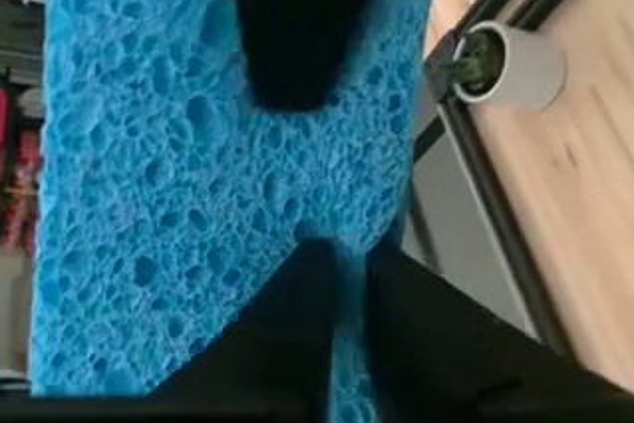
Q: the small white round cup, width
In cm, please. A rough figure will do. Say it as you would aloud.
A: seven centimetres
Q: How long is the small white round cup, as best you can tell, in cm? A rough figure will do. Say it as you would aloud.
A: eleven centimetres
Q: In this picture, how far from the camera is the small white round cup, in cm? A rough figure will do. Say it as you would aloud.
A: fifty-seven centimetres
